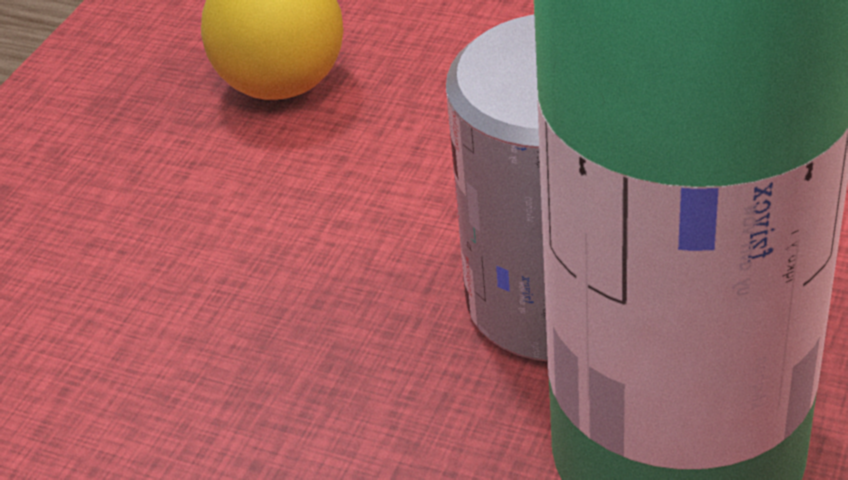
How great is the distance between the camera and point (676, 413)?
0.438 m

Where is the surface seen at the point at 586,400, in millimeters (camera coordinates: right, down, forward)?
(50, 50, 456)

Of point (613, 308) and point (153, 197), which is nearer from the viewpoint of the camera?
point (613, 308)

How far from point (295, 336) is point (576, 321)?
0.162 meters

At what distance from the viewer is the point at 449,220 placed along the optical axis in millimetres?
609

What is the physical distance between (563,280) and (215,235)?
0.730 ft

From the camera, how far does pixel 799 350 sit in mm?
434

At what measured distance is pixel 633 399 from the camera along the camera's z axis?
440 millimetres

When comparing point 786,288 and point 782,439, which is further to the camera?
point 782,439

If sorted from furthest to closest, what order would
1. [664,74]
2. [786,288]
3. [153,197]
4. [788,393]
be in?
[153,197], [788,393], [786,288], [664,74]

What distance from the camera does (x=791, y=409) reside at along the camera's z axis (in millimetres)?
452

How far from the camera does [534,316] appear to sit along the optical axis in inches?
20.72

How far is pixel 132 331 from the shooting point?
577mm

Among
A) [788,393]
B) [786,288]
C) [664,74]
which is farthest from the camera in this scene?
[788,393]

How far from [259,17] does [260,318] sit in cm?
14.0

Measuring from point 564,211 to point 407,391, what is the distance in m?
0.151

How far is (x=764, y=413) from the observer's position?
444 mm

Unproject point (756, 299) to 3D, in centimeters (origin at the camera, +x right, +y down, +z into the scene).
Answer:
(9.2, 1.6, 40.7)

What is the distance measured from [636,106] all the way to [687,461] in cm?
13.6

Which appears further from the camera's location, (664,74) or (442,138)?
(442,138)

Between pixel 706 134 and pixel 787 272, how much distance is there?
0.200 ft

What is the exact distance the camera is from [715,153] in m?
0.370

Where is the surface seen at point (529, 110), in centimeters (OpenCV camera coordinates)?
(3.4, -4.2, 48.0)
